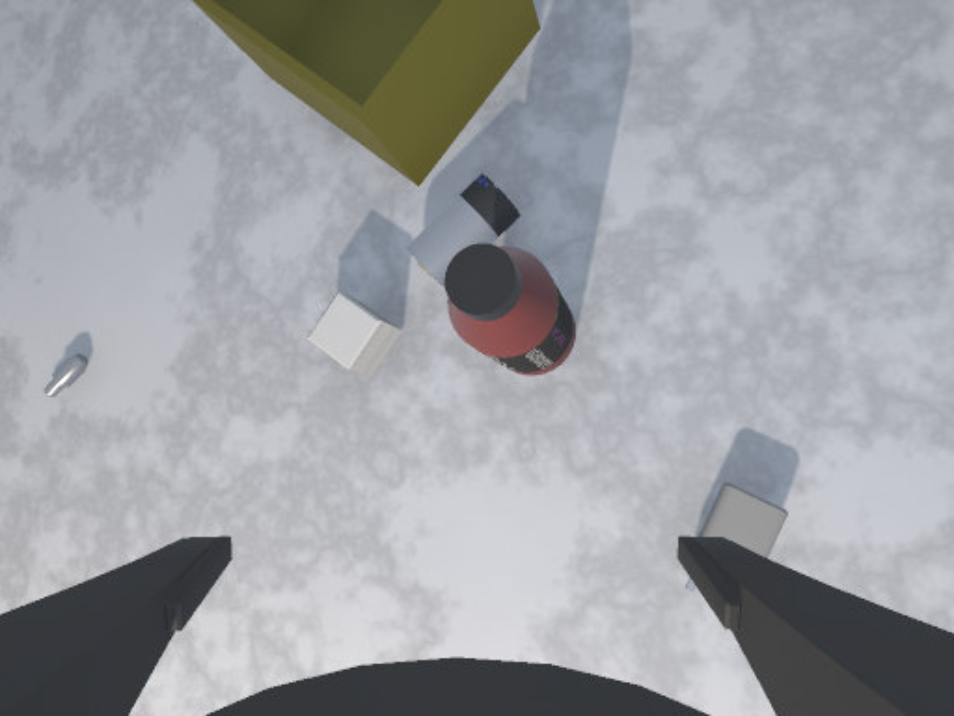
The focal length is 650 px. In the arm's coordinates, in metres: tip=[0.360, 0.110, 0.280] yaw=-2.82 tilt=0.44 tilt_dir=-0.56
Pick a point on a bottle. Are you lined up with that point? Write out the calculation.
Bottle: at (509, 308)
Where the gripper would land: (589, 487)
Offset right in the picture ≈ -0.021 m
Offset up in the picture ≈ 0.077 m
Picture right, in the arm's axes = (cos(yaw), sin(yaw)) = (cos(-2.82), sin(-2.82)) = (-0.949, -0.316)
Picture up, in the arm's axes = (-sin(yaw), cos(yaw)) = (0.316, -0.949)
Move = offset right × picture right + offset up × picture up = -0.021 × (-0.949, -0.316) + 0.077 × (0.316, -0.949) = (0.044, -0.066) m
New position = tip + move = (0.360, 0.110) + (0.044, -0.066) = (0.404, 0.044) m
Distance to move = √(0.044² + (-0.066)²) = 0.079 m
Lined up (within 0.02 m)? 0.079 ≥ 0.02, so no
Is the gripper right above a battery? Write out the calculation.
Battery: at (463, 226)
Where the gripper would land: (589, 487)
Offset right in the picture ≈ -0.064 m
Offset up in the picture ≈ 0.144 m
Picture right, in the arm's axes = (cos(yaw), sin(yaw)) = (cos(-2.82), sin(-2.82)) = (-0.949, -0.316)
Picture up, in the arm's axes = (-sin(yaw), cos(yaw)) = (0.316, -0.949)
Move = offset right × picture right + offset up × picture up = -0.064 × (-0.949, -0.316) + 0.144 × (0.316, -0.949) = (0.106, -0.116) m
New position = tip + move = (0.360, 0.110) + (0.106, -0.116) = (0.466, -0.006) m
Distance to move = √(0.106² + (-0.116)²) = 0.157 m
Lined up (within 0.02 m)? 0.157 ≥ 0.02, so no
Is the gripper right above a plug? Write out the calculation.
Plug: at (742, 521)
Where the gripper would land: (589, 487)
Offset right in the picture ≈ 0.074 m
Offset up in the picture ≈ -0.014 m
Picture right, in the arm's axes = (cos(yaw), sin(yaw)) = (cos(-2.82), sin(-2.82)) = (-0.949, -0.316)
Picture up, in the arm's axes = (-sin(yaw), cos(yaw)) = (0.316, -0.949)
Move = offset right × picture right + offset up × picture up = 0.074 × (-0.949, -0.316) + (-0.014) × (0.316, -0.949) = (-0.075, -0.010) m
New position = tip + move = (0.360, 0.110) + (-0.075, -0.010) = (0.285, 0.100) m
Distance to move = √((-0.075)² + (-0.010)²) = 0.076 m
Lined up (within 0.02 m)? 0.076 ≥ 0.02, so no
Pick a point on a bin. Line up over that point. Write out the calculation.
Bin: at (364, 53)
Where the gripper would land: (589, 487)
Offset right in the picture ≈ -0.141 m
Offset up in the picture ≈ 0.281 m
Picture right, in the arm's axes = (cos(yaw), sin(yaw)) = (cos(-2.82), sin(-2.82)) = (-0.949, -0.316)
Picture up, in the arm's axes = (-sin(yaw), cos(yaw)) = (0.316, -0.949)
Move = offset right × picture right + offset up × picture up = -0.141 × (-0.949, -0.316) + 0.281 × (0.316, -0.949) = (0.223, -0.222) m
New position = tip + move = (0.360, 0.110) + (0.223, -0.222) = (0.583, -0.112) m
Distance to move = √(0.223² + (-0.222)²) = 0.315 m
Already lined up (within 0.02 m)? 0.315 ≥ 0.02, so no
